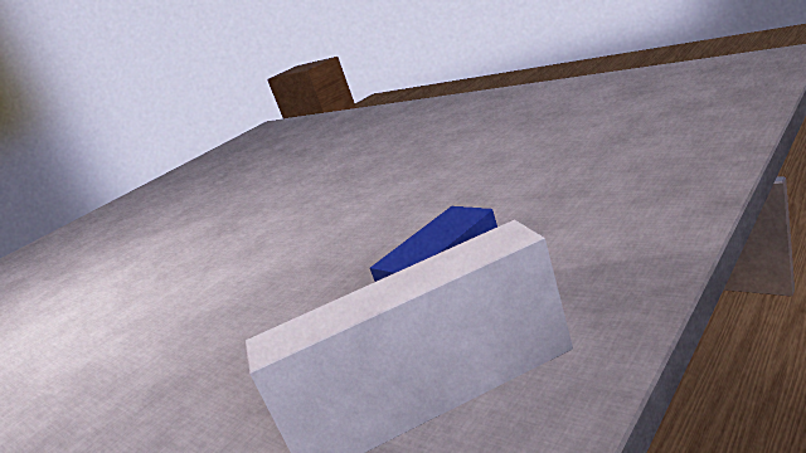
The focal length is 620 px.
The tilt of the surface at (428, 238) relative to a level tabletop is 0 deg.
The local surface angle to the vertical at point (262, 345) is 90 deg.
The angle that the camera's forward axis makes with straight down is 68 deg.
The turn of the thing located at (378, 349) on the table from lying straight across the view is 18 deg.
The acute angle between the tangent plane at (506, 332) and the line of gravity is 0 deg.
